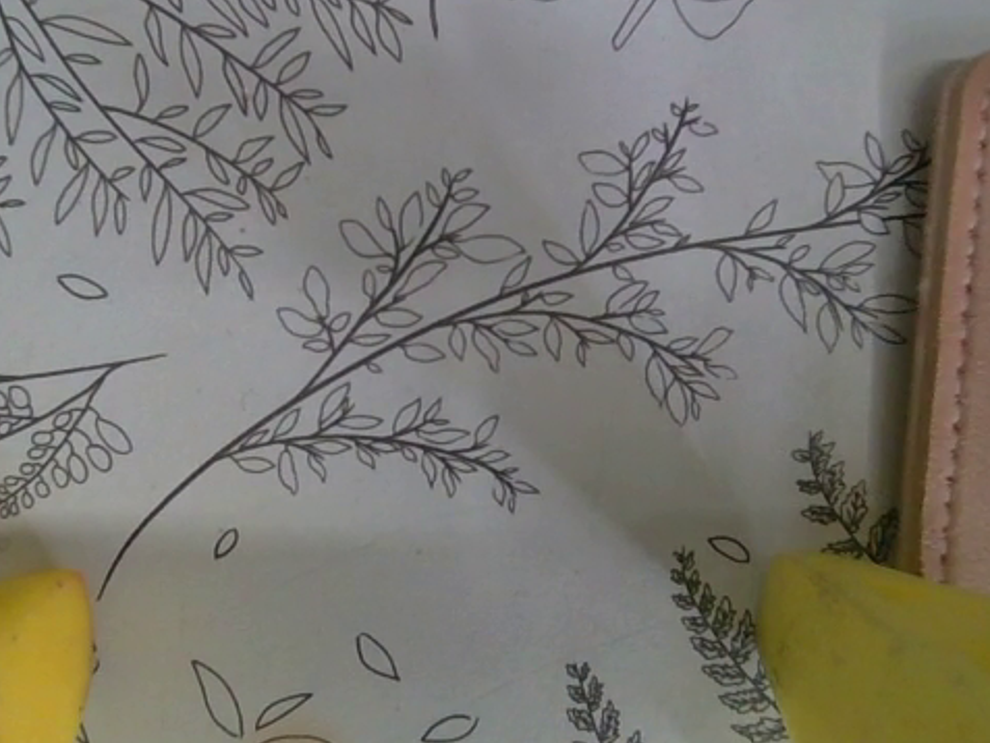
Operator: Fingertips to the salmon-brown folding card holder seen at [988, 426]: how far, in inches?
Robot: Approximately 2.6 inches
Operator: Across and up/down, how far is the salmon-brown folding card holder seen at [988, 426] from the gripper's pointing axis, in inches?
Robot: Right: 2.5 inches; up: 0.8 inches
